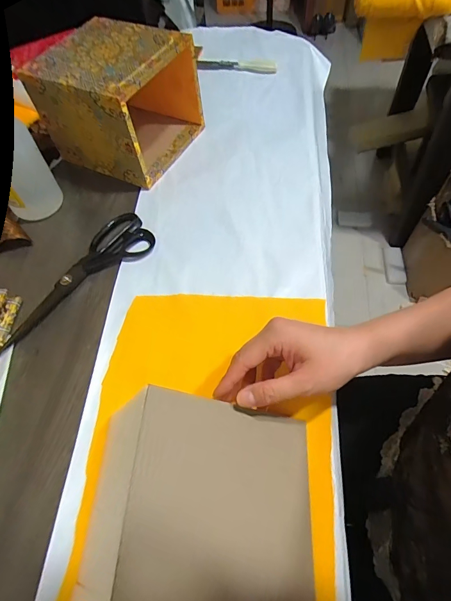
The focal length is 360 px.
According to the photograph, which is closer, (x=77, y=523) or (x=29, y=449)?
(x=77, y=523)

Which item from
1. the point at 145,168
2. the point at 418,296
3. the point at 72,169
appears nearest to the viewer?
the point at 145,168

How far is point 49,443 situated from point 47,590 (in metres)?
0.122

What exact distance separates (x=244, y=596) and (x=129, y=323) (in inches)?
11.36

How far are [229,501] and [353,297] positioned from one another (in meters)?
1.076

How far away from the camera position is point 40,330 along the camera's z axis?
0.437 meters

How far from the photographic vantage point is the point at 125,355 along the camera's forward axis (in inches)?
16.23

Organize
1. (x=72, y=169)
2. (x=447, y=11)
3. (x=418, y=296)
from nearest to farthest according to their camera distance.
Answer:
(x=72, y=169) → (x=447, y=11) → (x=418, y=296)

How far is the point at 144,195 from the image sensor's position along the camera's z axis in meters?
0.556

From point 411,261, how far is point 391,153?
49.3cm

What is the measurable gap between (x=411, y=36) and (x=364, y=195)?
0.768 meters

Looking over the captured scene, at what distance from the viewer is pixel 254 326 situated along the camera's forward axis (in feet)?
1.381

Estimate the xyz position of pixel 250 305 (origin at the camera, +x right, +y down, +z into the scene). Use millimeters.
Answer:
(30, 6, 436)

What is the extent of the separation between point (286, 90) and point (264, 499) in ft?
2.238

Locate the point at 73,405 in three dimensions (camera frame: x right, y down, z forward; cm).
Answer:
(-16.5, 11.4, 39.1)

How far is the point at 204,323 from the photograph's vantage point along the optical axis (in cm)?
42.7

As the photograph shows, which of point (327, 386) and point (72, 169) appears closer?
point (327, 386)

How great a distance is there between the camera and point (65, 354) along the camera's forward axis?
0.422 metres

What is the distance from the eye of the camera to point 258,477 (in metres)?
0.318

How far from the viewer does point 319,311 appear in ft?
1.425

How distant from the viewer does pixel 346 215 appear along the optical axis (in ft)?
4.610

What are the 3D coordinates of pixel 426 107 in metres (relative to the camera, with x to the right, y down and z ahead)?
(0.719, -0.690, 1.291)
